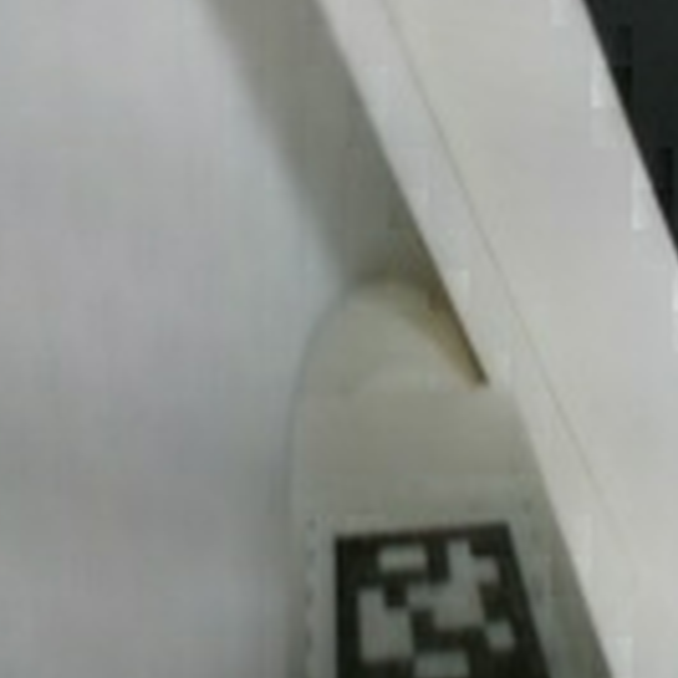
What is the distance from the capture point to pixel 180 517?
0.475 feet

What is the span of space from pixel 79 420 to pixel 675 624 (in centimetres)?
10.0

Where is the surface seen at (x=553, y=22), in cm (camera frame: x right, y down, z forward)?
(2.8, -2.3, 10.4)

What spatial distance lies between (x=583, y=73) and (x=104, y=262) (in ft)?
0.257

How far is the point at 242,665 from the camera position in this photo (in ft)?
0.493

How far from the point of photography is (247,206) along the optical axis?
5.32 inches

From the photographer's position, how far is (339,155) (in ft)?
0.439

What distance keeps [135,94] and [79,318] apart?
2.4 cm

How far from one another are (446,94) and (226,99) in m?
0.041

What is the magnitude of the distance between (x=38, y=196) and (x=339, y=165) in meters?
0.048

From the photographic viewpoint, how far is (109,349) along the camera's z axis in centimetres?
13.9

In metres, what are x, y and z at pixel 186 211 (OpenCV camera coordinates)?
(-0.025, -0.012, 0.135)

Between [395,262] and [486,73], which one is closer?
[486,73]

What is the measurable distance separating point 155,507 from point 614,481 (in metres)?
0.078

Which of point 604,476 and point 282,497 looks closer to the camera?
point 604,476

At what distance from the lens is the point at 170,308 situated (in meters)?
0.138

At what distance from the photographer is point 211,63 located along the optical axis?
13.1 centimetres

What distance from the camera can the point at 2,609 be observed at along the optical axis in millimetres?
147

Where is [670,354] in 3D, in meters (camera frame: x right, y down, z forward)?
(0.048, 0.001, 0.113)

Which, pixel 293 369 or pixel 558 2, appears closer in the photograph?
pixel 558 2

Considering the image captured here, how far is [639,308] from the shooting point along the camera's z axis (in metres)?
0.112
